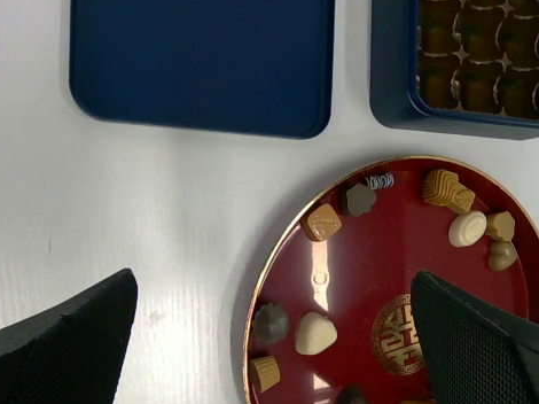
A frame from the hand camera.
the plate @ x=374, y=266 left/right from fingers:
right 80 millimeters
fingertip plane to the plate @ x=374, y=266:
133 millimeters
